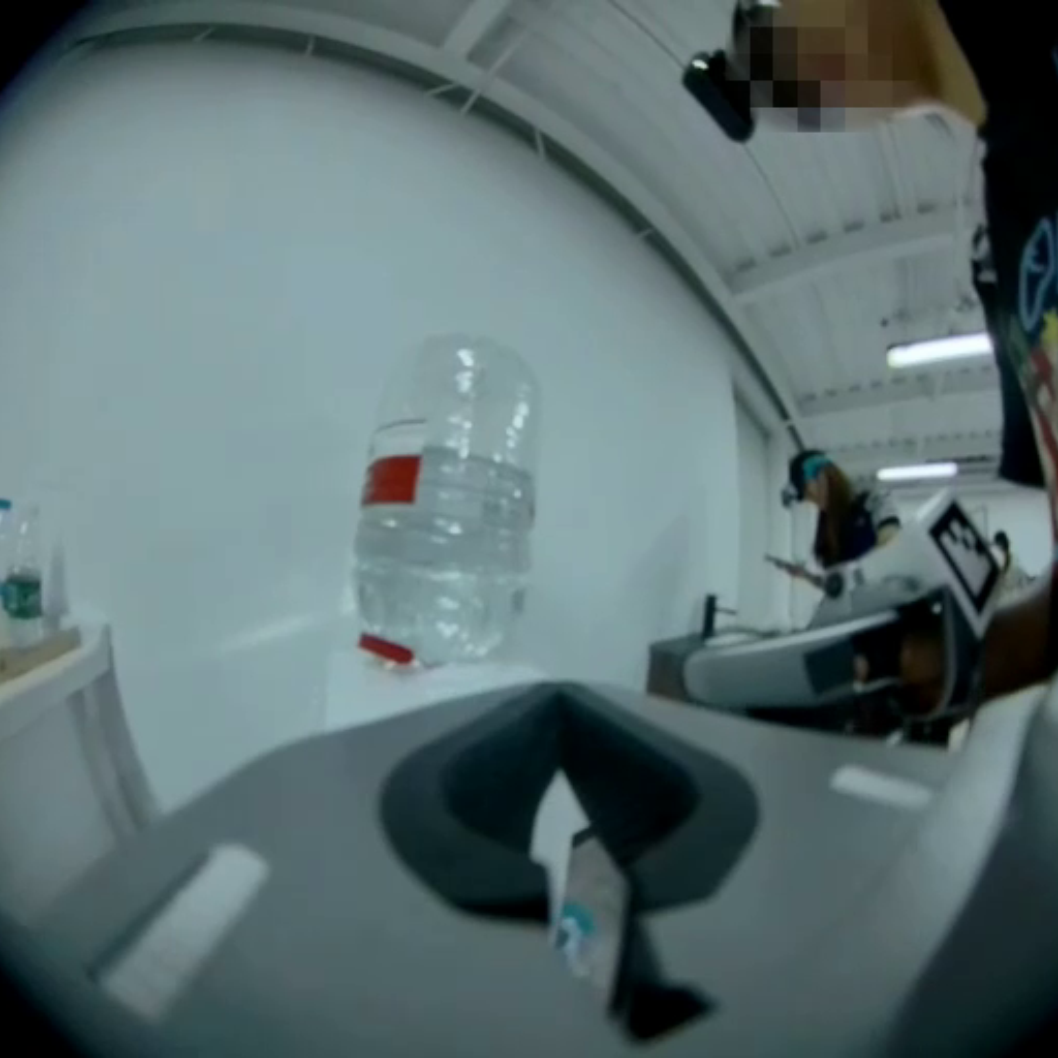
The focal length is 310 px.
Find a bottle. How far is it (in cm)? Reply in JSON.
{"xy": [447, 486], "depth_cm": 33.8}
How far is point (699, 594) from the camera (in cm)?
141.0
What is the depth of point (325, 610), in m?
0.463
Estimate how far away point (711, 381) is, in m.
1.799
